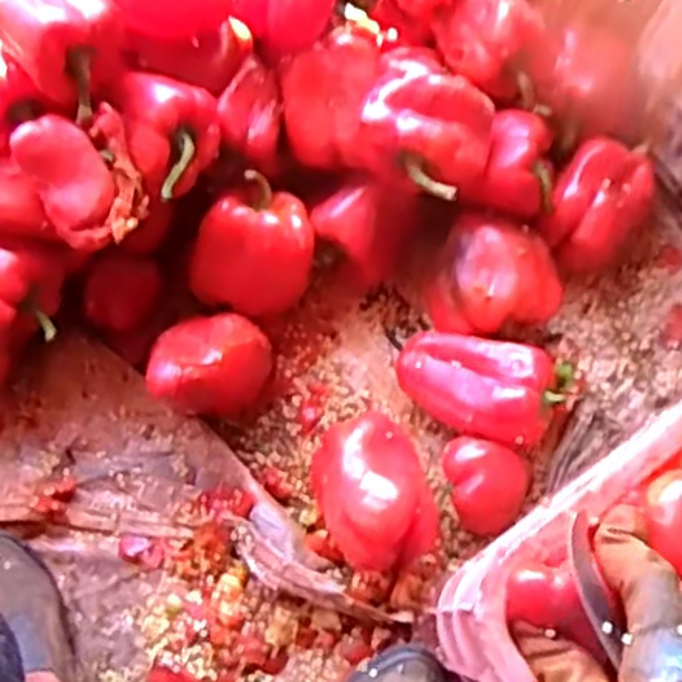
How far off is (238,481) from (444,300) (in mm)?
232

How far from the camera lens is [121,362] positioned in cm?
81.8

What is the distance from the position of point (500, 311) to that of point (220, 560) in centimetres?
30.8

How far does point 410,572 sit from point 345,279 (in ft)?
0.862

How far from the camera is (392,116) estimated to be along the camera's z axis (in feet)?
2.345

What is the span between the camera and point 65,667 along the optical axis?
71.7cm

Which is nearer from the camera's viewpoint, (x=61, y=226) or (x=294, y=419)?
(x=61, y=226)

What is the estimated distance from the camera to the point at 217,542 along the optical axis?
771 mm

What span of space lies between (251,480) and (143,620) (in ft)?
0.474

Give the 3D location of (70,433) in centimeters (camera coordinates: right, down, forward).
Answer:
(-23.8, 8.1, 78.9)

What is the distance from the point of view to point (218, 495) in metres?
0.781

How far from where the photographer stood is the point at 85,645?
760 mm

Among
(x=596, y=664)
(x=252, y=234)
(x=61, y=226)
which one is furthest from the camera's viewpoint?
(x=252, y=234)

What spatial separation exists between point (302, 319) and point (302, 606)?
245mm

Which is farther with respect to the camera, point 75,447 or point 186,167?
point 75,447

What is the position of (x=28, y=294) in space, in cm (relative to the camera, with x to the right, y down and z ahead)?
(-24.9, -3.7, 70.4)

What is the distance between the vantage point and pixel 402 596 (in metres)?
0.757

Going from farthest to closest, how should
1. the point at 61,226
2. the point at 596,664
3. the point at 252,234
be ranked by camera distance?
the point at 252,234
the point at 61,226
the point at 596,664

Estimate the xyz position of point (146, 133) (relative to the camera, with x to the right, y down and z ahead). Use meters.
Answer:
(-0.151, -0.160, 0.679)

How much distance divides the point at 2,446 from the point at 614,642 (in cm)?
54.2

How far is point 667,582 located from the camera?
453 mm

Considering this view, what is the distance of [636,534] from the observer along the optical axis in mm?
485

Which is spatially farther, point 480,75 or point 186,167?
point 480,75
